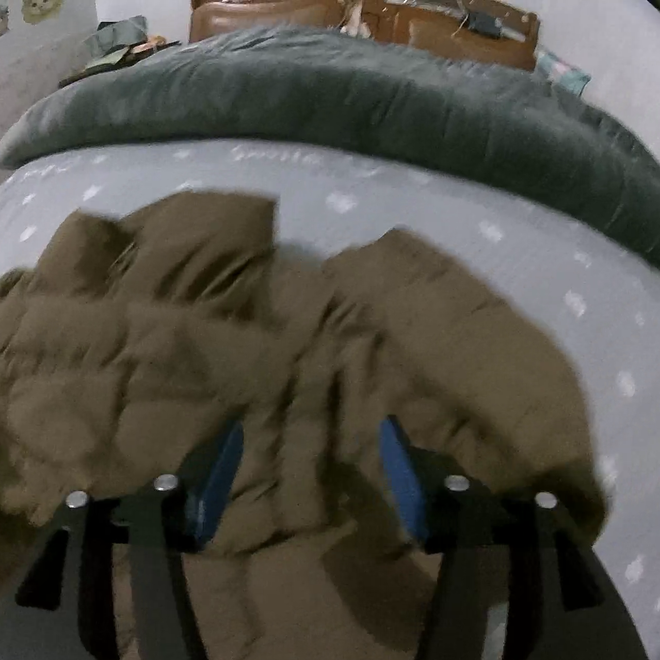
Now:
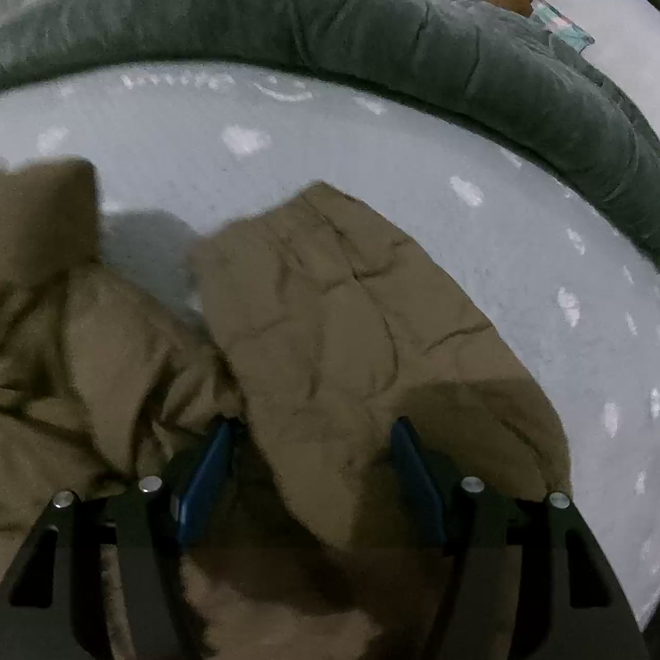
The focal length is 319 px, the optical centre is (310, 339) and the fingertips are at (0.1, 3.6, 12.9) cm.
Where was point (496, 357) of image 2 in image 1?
[510, 331]
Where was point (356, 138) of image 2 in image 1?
[412, 199]
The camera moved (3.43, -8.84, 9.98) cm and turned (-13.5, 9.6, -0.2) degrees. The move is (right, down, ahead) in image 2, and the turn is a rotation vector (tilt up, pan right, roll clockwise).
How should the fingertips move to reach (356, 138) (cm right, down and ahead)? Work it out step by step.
In image 1: (412, 199)
Lens distortion: too large to triangulate
Depth by eye ≈ 25.1 cm
Right of the camera ≈ 4.3 cm
Down from the camera ≈ -18.6 cm
Offset = (right, down, depth) - fingertips = (4.3, -18.6, 25.1) - (0.1, 3.6, 12.9) = (4.2, -22.2, 12.2) cm
Between the fingers? no
